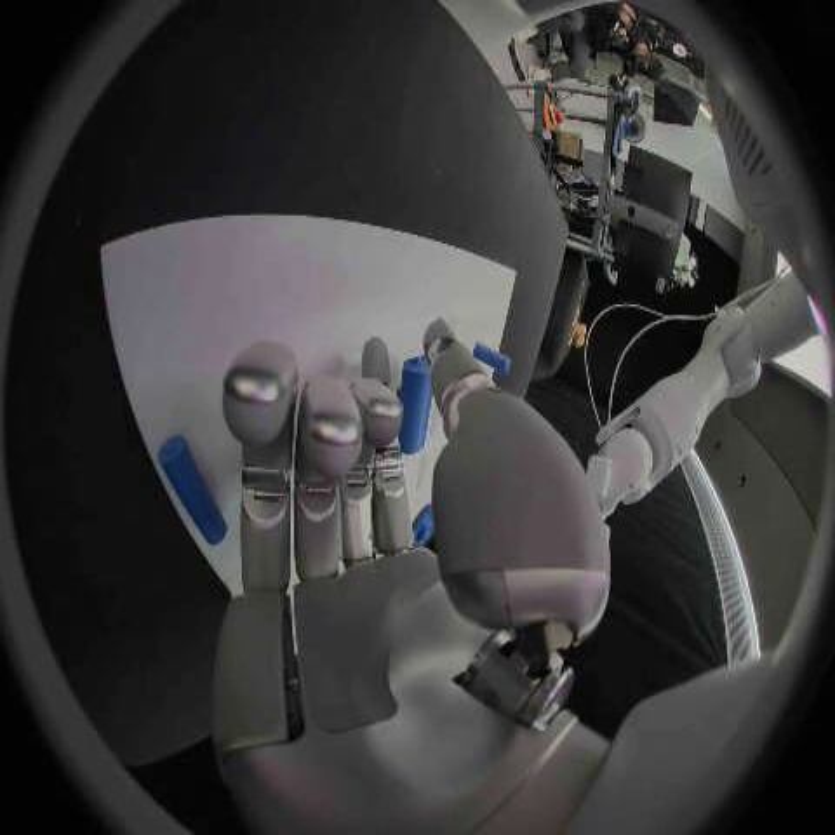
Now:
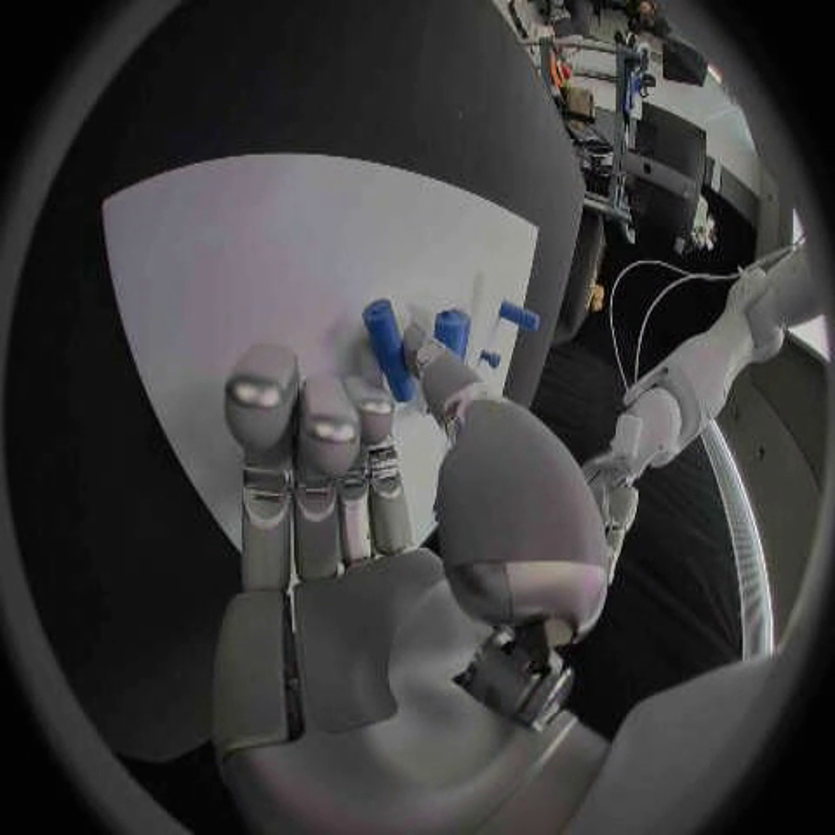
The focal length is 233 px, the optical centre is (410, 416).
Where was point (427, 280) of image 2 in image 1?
[401, 328]
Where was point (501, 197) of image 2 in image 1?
[479, 246]
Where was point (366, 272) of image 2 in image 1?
[344, 320]
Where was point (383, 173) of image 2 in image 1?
[364, 230]
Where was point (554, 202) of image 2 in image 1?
[533, 248]
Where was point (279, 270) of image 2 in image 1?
[266, 317]
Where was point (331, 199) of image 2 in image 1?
[315, 254]
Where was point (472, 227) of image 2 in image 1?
[448, 276]
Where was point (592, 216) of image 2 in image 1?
[576, 256]
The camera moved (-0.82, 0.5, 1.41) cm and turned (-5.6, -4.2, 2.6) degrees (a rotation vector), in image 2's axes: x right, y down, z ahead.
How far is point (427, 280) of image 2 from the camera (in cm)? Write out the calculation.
Match in image 1: (401, 328)
Lens distortion: too large to triangulate
Depth ≈ 14.5 cm
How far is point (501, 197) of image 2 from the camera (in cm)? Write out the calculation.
Match in image 1: (479, 246)
Lens distortion: too large to triangulate
Depth ≈ 17.3 cm
